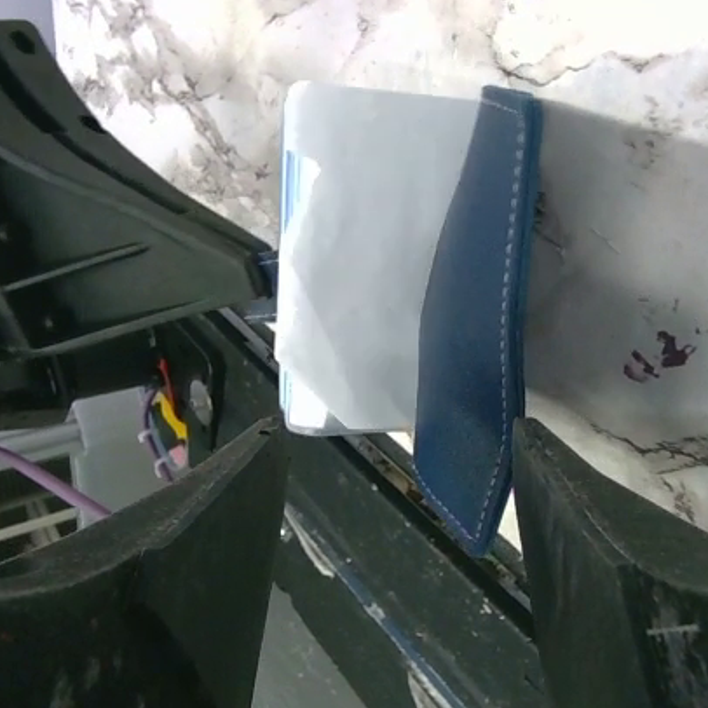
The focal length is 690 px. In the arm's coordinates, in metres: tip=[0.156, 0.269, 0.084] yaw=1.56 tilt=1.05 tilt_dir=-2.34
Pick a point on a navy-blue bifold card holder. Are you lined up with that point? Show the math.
Navy-blue bifold card holder: pixel (471, 328)
Spot straight below the gripper: (603, 373)
Error right in the image ~ -0.016 m
Error up in the image ~ 0.015 m
Image right, in the arm's axes = (cos(yaw), sin(yaw)) = (cos(1.56), sin(1.56)) = (0.011, 1.000)
Image up, in the arm's axes = (-sin(yaw), cos(yaw)) = (-1.000, 0.011)
Move = error right * image right + error up * image up = -0.016 * (0.011, 1.000) + 0.015 * (-1.000, 0.011) = (-0.015, -0.016) m
Goal = tip + move = (0.156, 0.269) + (-0.015, -0.016) = (0.141, 0.253) m
Distance to move = sqrt((-0.015)**2 + (-0.016)**2) = 0.022 m
Lined up (within 0.02 m)? 0.022 >= 0.02, so no
